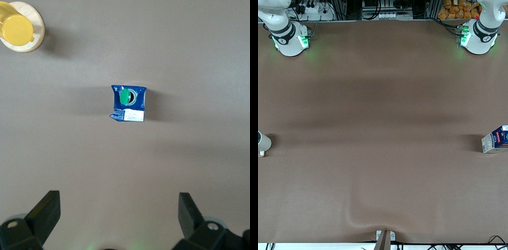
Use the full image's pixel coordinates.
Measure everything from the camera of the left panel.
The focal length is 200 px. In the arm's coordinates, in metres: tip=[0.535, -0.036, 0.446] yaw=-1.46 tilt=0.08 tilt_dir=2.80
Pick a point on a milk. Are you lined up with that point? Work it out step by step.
Milk: pixel (128, 103)
Spot straight below the gripper: (133, 124)
Error right in the image ~ -0.003 m
Error up in the image ~ 0.071 m
Image right, in the arm's axes = (cos(yaw), sin(yaw)) = (cos(-1.46), sin(-1.46)) = (0.111, -0.994)
Image up, in the arm's axes = (-sin(yaw), cos(yaw)) = (0.994, 0.111)
Move = error right * image right + error up * image up = -0.003 * (0.111, -0.994) + 0.071 * (0.994, 0.111) = (0.070, 0.011) m
Target = tip + move = (0.535, -0.036) + (0.070, 0.011) = (0.605, -0.025) m
Distance to move = sqrt(0.070**2 + 0.011**2) = 0.071 m
Lined up (within 0.02 m)? 0.071 >= 0.02, so no
